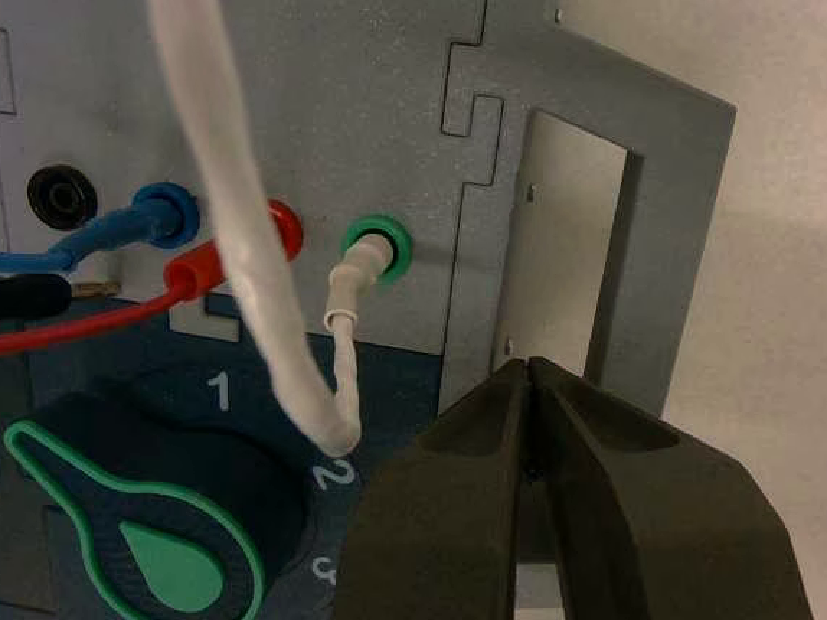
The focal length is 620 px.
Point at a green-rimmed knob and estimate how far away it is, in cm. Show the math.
Location: (180, 501)
Edges: (41, 486), (289, 559)
Span in pixels = √((289 − 41)² + (559 − 486)²) = 259 px
True span ≈ 5.3 cm
Distance = focal length × true span ÷ span in pixels = 620 × 5.3 ÷ 259 = 12.7 cm
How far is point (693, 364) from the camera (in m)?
0.216
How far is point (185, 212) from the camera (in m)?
0.123
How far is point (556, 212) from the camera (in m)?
0.200
